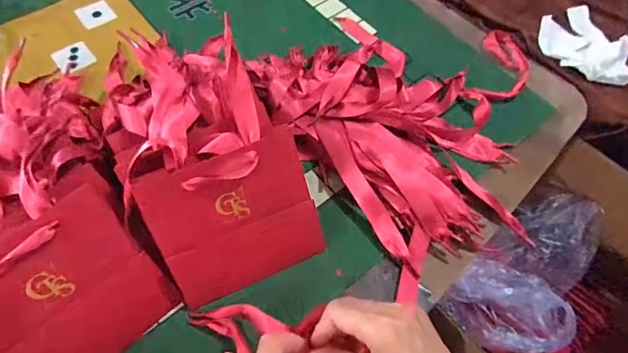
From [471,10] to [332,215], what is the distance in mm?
361

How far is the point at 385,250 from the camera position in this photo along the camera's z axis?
1.347ft

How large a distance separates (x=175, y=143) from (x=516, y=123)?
446 millimetres

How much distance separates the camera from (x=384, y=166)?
413 millimetres

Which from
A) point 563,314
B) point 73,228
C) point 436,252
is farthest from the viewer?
point 563,314

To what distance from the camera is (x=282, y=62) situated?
1.612 ft

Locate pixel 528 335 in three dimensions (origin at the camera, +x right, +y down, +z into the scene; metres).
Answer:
(0.318, 0.236, 0.608)

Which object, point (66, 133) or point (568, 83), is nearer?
point (66, 133)

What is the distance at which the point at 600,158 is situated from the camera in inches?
23.57

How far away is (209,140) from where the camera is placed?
1.121 ft

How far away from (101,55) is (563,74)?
60.0 cm

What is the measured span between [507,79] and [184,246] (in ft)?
1.50

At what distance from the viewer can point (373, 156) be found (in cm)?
41.9

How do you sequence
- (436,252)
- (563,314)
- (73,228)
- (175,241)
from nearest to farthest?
(73,228) < (175,241) < (436,252) < (563,314)

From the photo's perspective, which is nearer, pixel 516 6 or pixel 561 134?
pixel 561 134

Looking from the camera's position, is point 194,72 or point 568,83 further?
point 568,83

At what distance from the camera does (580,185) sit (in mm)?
665

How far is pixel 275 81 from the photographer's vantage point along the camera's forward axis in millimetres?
469

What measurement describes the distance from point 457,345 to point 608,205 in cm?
38.4

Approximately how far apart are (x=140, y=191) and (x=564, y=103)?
49.9 cm

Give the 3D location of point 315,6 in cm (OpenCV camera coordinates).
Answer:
(0.2, -24.8, 58.3)

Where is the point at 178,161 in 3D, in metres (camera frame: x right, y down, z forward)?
(-0.108, -0.012, 0.316)

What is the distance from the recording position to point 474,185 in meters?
0.44
